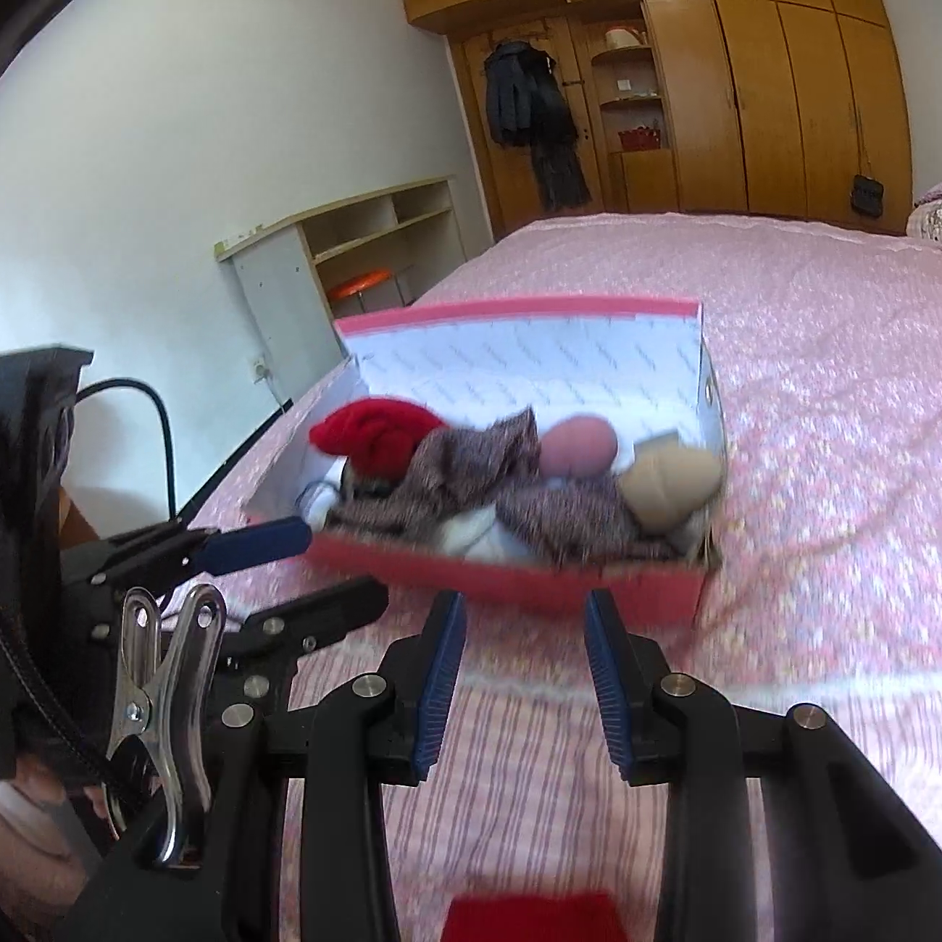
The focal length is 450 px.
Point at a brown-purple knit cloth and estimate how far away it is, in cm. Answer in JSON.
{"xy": [484, 464], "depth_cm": 24.0}
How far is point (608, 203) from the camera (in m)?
2.73
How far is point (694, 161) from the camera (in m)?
2.00
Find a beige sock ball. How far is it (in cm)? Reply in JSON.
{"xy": [669, 482], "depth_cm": 18.0}
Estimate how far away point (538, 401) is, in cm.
32.2
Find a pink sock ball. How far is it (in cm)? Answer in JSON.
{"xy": [578, 446], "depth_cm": 23.9}
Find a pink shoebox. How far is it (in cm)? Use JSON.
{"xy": [513, 580], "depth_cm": 19.0}
